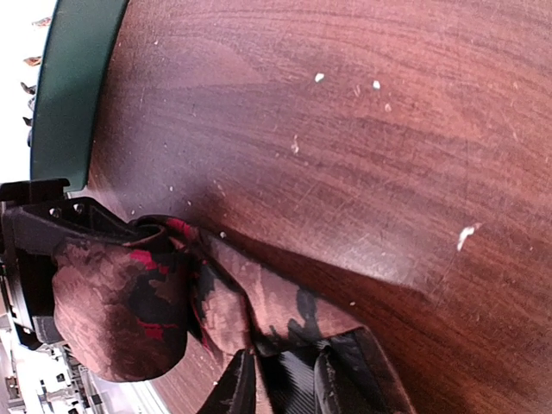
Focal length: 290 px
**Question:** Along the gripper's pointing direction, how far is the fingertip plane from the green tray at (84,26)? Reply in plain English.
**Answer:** Around 225 mm forward.

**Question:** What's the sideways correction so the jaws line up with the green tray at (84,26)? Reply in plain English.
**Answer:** Around 217 mm to the left.

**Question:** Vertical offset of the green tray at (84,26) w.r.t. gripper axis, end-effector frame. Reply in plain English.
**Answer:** 175 mm up.

